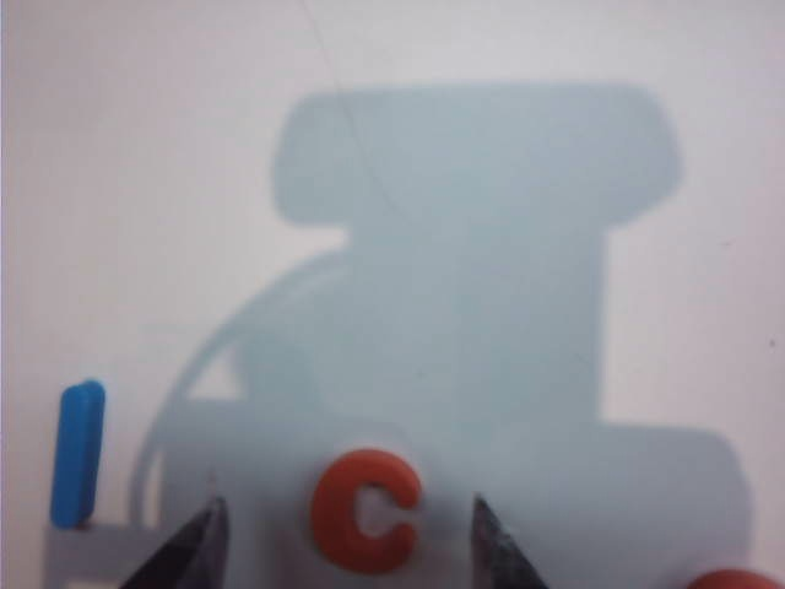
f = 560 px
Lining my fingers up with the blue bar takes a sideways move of 6.0 centimeters to the left.
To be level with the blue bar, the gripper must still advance 2.3 centimeters.
